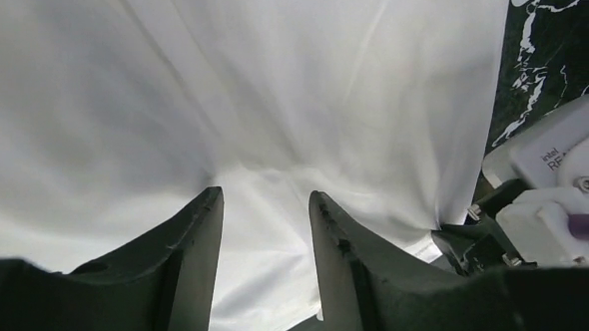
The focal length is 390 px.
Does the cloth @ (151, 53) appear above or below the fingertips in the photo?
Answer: above
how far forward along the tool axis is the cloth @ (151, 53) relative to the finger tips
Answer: 0.3 in
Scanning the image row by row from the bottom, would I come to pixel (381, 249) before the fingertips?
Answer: yes
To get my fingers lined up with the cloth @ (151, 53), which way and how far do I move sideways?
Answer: 1.3 in to the left
